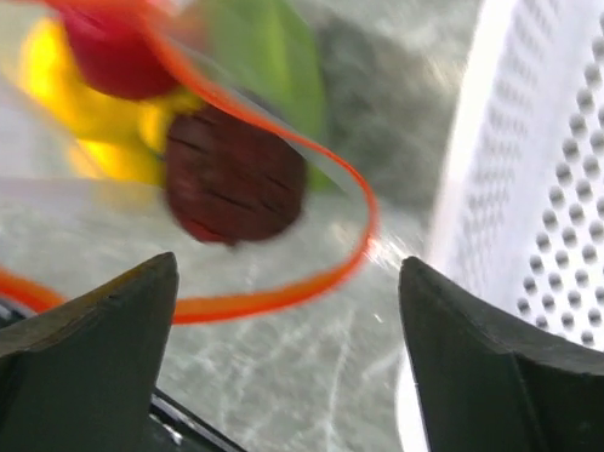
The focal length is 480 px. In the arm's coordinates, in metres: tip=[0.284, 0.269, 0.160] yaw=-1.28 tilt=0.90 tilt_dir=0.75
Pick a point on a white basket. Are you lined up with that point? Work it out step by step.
White basket: pixel (557, 219)
Where the gripper would land if lowered vertically: (418, 219)
Gap right in the picture ≈ 0.072 m
Gap up in the picture ≈ 0.003 m
Picture right, in the arm's axes = (cos(yaw), sin(yaw)) = (cos(-1.28), sin(-1.28)) = (0.287, -0.958)
Picture up, in the arm's axes = (-sin(yaw), cos(yaw)) = (0.958, 0.287)
Move = gap right × picture right + gap up × picture up = 0.072 × (0.287, -0.958) + 0.003 × (0.958, 0.287) = (0.024, -0.068) m
New position = tip + move = (0.284, 0.269) + (0.024, -0.068) = (0.308, 0.201) m
Distance to move = √(0.024² + (-0.068)²) = 0.072 m
Lined up (within 0.02 m)? 0.072 ≥ 0.02, so no
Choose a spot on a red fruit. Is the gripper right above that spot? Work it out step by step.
Red fruit: pixel (237, 181)
Where the gripper would land if lowered vertically: (418, 219)
Gap right in the picture ≈ -0.036 m
Gap up in the picture ≈ 0.025 m
Picture right, in the arm's axes = (cos(yaw), sin(yaw)) = (cos(-1.28), sin(-1.28)) = (0.287, -0.958)
Picture up, in the arm's axes = (-sin(yaw), cos(yaw)) = (0.958, 0.287)
Move = gap right × picture right + gap up × picture up = -0.036 × (0.287, -0.958) + 0.025 × (0.958, 0.287) = (0.014, 0.042) m
New position = tip + move = (0.284, 0.269) + (0.014, 0.042) = (0.298, 0.311) m
Distance to move = √(0.014² + 0.042²) = 0.044 m
Lined up (within 0.02 m)? 0.044 ≥ 0.02, so no
